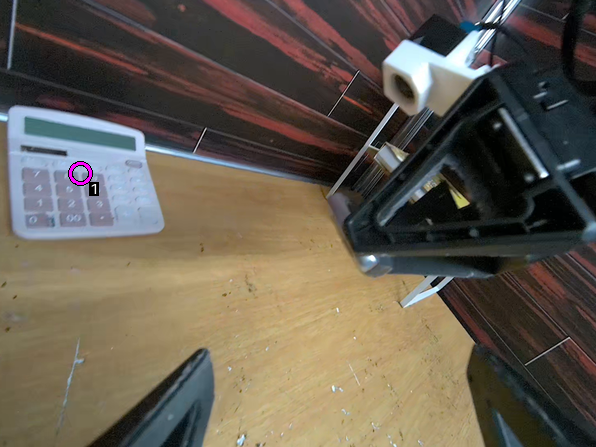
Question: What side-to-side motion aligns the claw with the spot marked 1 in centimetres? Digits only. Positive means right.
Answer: -28.2

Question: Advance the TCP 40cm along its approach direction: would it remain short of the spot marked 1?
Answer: no

